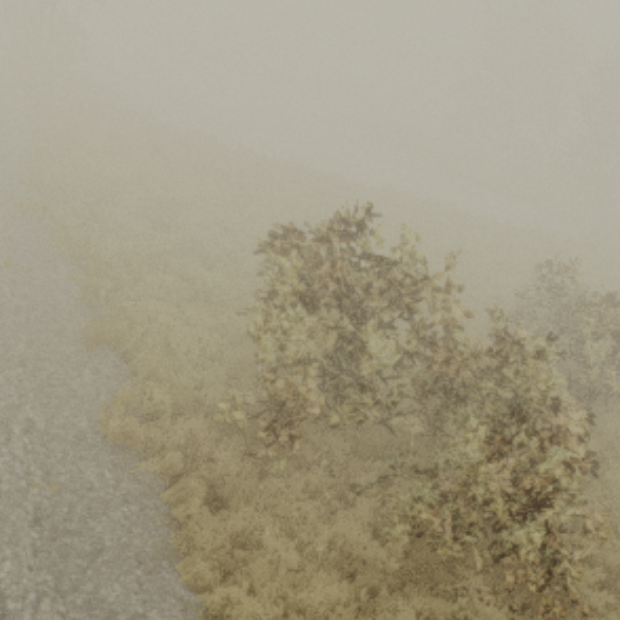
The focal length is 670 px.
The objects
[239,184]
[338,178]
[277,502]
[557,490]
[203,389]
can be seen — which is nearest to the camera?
[557,490]

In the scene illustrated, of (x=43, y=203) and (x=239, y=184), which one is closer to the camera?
(x=43, y=203)

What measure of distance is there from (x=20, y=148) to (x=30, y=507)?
1591 centimetres

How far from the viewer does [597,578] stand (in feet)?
25.7

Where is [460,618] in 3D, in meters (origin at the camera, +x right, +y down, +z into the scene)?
(1.64, 3.38, 6.80)

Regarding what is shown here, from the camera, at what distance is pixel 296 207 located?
23067 millimetres

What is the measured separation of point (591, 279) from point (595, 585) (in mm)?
18728

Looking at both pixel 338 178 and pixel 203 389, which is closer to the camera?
pixel 203 389

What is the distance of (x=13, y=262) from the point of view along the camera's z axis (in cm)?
1295

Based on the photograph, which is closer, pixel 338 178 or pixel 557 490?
pixel 557 490

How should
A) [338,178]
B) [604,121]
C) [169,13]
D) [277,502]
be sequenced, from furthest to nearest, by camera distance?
[169,13], [604,121], [338,178], [277,502]

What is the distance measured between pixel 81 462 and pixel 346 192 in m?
20.1

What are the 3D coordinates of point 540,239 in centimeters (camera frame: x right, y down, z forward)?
(1033, -308, 2966)

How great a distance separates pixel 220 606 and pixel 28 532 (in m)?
1.91

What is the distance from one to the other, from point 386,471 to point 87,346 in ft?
15.6

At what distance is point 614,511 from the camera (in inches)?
378

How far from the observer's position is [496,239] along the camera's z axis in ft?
87.4

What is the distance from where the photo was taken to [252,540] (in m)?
7.83
